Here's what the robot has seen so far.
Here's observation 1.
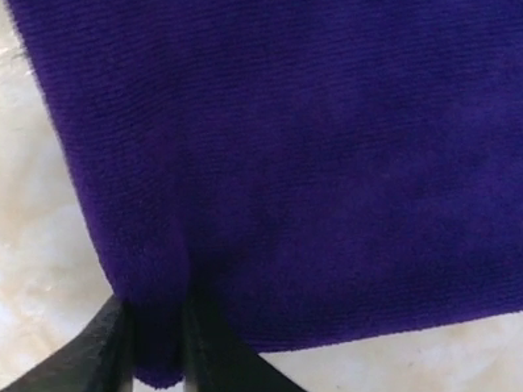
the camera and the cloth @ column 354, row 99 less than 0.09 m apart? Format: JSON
{"answer": false}
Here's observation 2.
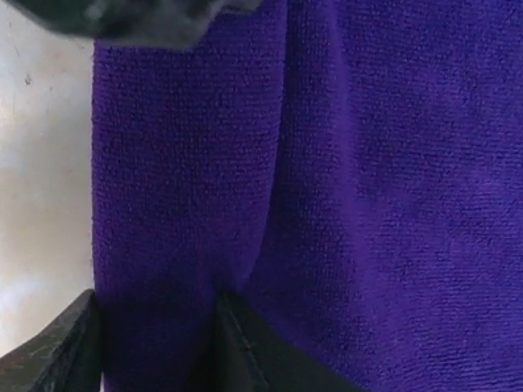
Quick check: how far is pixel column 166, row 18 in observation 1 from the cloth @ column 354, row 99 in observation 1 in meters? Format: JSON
{"answer_m": 0.045}
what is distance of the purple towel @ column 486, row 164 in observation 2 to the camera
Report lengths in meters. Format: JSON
{"answer_m": 0.159}
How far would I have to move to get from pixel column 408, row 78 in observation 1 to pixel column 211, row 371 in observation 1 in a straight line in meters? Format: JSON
{"answer_m": 0.080}
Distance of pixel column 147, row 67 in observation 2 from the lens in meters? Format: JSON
{"answer_m": 0.116}
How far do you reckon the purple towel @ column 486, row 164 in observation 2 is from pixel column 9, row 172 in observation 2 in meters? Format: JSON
{"answer_m": 0.122}
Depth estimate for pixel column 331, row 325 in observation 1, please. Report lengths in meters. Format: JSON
{"answer_m": 0.147}
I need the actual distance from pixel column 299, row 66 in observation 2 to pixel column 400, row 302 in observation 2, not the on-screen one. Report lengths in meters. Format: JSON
{"answer_m": 0.069}
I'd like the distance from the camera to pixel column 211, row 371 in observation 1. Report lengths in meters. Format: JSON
{"answer_m": 0.088}
